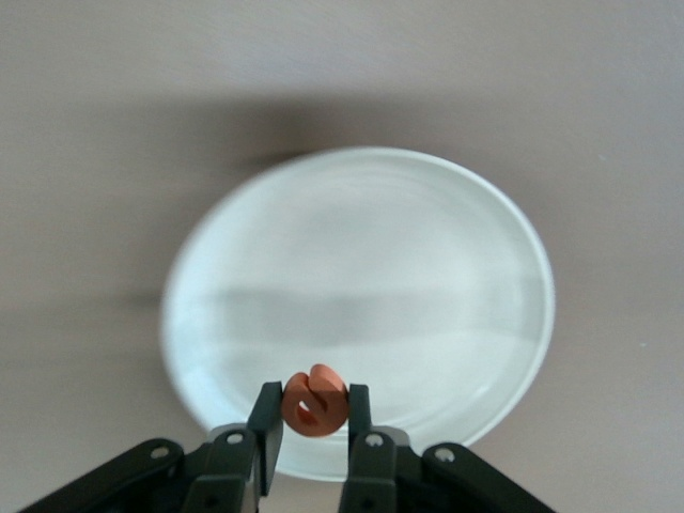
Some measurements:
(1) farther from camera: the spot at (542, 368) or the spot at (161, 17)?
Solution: spot at (542, 368)
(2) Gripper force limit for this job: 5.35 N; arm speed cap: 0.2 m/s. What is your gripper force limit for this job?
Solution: The gripper force limit is 5.35 N.
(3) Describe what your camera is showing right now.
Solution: Two black gripper fingers hold a small orange, curled object over a pale round plate on a plain greyish-beige surface.
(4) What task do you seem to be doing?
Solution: I seem to be moving a small orange object to or from a plate.
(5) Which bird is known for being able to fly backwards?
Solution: The hummingbird.
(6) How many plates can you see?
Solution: There is one plate.
